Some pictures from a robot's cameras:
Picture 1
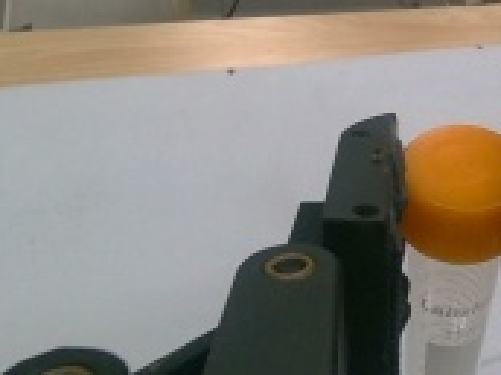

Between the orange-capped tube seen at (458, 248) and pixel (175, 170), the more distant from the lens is pixel (175, 170).
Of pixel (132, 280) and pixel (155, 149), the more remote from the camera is pixel (155, 149).
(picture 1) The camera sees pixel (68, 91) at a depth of 421 millimeters.
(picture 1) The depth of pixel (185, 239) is 334 millimeters.
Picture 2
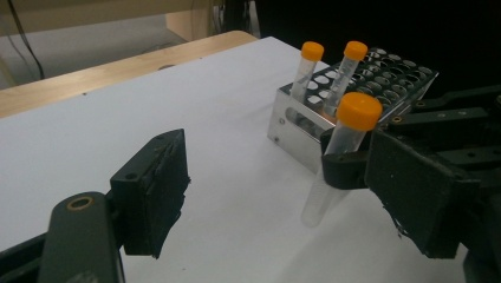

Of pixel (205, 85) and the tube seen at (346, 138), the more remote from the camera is pixel (205, 85).
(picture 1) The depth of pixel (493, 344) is 284 millimeters.
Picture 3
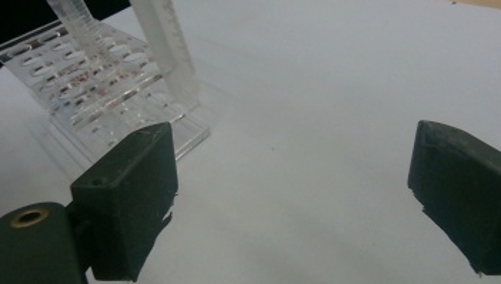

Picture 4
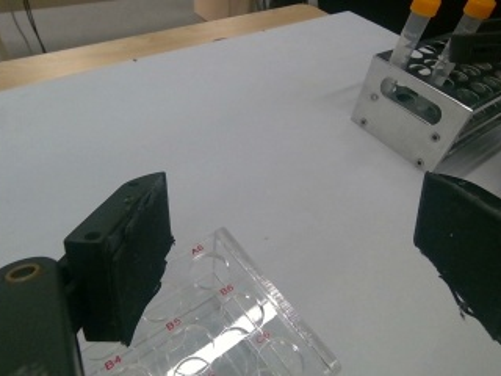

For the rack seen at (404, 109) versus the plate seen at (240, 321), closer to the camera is the plate.
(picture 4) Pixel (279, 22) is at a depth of 575 millimeters.
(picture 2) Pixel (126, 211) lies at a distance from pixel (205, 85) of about 356 millimeters.
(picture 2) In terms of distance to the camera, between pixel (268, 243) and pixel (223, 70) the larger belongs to pixel (223, 70).
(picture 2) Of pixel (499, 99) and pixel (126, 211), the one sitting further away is pixel (499, 99).
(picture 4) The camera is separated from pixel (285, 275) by 231 millimeters.
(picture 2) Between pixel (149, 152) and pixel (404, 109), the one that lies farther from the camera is pixel (404, 109).
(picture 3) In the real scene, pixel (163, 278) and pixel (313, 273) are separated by 86 millimeters, point to point.
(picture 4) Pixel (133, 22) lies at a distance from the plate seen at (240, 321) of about 2289 millimeters.
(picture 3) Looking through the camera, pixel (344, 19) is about 349 millimeters away.
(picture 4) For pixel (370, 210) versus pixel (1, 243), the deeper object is pixel (370, 210).
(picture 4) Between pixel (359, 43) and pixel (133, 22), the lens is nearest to pixel (359, 43).
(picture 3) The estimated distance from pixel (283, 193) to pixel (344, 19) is 242 millimeters.
